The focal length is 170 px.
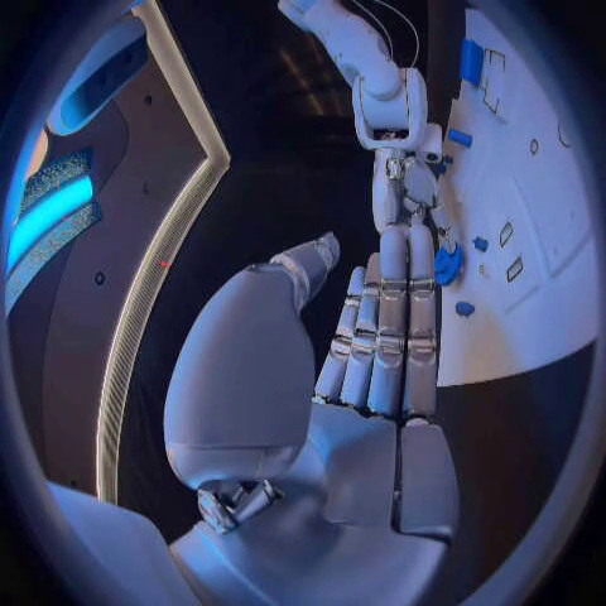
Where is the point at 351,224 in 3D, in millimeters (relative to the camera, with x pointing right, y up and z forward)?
(244, 337, 863)

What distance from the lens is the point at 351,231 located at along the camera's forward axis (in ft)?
2.791

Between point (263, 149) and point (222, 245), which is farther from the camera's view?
point (263, 149)

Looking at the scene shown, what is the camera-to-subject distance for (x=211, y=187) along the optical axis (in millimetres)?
1363

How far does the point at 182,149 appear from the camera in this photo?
1147 mm

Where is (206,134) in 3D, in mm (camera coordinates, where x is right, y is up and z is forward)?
(-1055, 1429, 1291)

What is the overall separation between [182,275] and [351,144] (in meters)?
1.498

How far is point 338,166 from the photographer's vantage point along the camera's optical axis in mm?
1031

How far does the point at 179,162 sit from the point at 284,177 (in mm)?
1093

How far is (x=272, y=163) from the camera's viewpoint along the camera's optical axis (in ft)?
4.021

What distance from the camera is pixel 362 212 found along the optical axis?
86.2 cm

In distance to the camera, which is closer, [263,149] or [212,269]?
[212,269]

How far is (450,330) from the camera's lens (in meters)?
0.236

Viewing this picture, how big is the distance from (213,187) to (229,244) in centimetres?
79.5

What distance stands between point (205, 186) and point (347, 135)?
1316mm

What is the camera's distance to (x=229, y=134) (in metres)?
1.360

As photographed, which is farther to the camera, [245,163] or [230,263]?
[245,163]

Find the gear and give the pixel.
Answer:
[448,261]
